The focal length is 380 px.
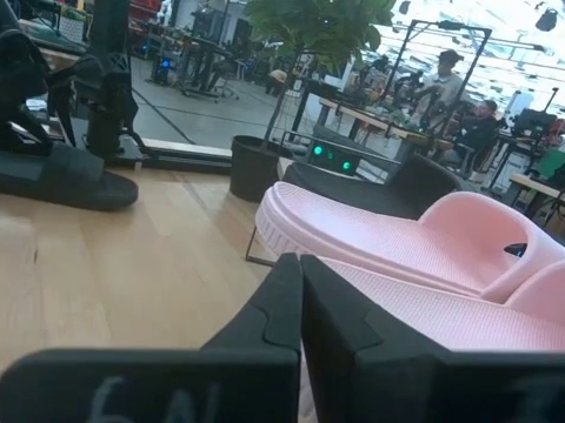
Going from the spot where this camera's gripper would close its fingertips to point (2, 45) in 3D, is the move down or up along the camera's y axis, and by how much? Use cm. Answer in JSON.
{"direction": "up", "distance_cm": 20.4}

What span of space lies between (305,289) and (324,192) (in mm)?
224

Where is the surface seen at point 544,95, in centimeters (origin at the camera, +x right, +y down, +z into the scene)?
(240.3, -106.6, 358.1)

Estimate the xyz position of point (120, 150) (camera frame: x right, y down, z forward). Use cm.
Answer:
(-29.2, -10.9, 67.1)

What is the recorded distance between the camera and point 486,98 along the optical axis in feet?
12.658

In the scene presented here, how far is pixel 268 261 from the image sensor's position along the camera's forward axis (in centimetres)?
53.2

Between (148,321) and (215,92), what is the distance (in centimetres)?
472.9

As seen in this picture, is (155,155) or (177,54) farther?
(177,54)

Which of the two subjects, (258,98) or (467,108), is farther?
(258,98)

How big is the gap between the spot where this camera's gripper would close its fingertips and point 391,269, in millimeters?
116

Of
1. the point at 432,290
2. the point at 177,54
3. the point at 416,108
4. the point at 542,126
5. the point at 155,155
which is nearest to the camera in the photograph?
the point at 432,290

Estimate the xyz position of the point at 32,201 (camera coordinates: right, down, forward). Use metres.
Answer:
(-0.326, -0.013, 0.477)

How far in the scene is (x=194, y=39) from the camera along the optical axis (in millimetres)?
4468

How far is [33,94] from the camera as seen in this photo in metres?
0.436

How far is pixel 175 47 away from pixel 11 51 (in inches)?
176.93

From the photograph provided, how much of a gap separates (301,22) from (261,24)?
0.066m

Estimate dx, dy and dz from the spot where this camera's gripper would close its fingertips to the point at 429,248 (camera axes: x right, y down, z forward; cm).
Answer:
(9.2, 0.7, 14.9)

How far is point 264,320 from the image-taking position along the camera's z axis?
0.066m

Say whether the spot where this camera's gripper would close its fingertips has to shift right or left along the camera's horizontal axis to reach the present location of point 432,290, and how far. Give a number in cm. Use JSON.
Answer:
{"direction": "right", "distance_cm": 7.1}

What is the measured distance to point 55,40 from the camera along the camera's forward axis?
1822 millimetres

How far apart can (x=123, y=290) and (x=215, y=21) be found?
4769 mm

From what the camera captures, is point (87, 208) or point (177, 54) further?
point (177, 54)

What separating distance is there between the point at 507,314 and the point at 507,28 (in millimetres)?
4519

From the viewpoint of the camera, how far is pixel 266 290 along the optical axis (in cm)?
7.9

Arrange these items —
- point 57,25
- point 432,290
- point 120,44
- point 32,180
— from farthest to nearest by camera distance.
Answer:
point 57,25
point 120,44
point 32,180
point 432,290

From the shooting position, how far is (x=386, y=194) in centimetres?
35.5

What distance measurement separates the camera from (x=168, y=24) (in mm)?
4332
